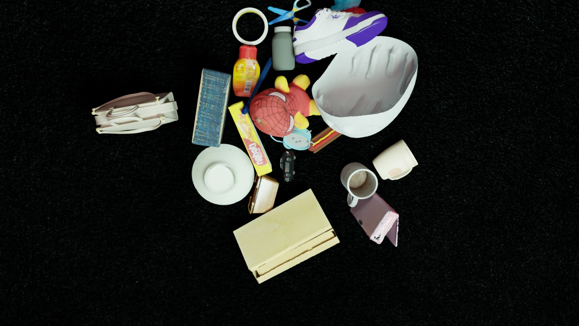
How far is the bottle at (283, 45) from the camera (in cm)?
109.5
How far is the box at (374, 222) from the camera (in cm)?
111.2
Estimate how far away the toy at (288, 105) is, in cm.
106.6
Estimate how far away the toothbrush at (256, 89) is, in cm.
108.2
